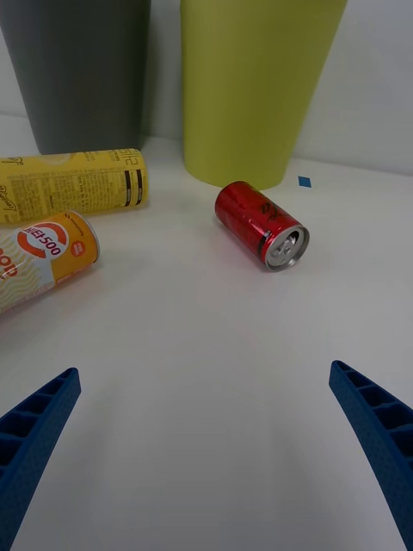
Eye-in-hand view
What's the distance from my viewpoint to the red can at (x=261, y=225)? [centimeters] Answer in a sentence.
The camera sees the red can at (x=261, y=225) at a depth of 32.4 cm.
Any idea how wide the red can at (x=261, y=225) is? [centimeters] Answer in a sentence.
Width-wise, the red can at (x=261, y=225) comes in at 5.0 cm.
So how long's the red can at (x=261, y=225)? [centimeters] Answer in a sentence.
The span of the red can at (x=261, y=225) along its longest direction is 11.0 cm.
